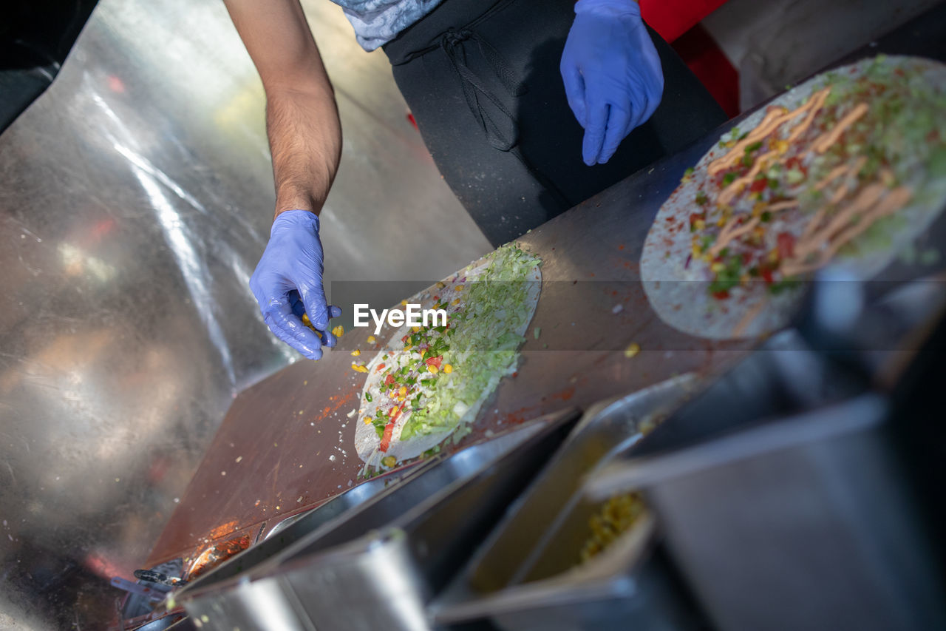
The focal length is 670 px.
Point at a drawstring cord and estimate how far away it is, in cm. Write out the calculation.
Location: (479, 87)
Endpoints: (459, 30), (512, 147)
Size in the image = √((512 − 459)² + (147 − 30)²) = 128 px
True size ≈ 17.2 cm
Depth = focal length × true size / size in the image = 670 × 17.2 / 128 = 90.0 cm
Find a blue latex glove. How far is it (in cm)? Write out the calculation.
Location: (293, 284)
Endpoints: (287, 210), (307, 356)
Size in the image = √((307 − 287)² + (356 − 210)²) = 147 px
True size ≈ 18.7 cm
Depth = focal length × true size / size in the image = 670 × 18.7 / 147 = 85.2 cm
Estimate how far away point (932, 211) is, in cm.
46.1
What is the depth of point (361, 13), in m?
0.937
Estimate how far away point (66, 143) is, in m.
1.203
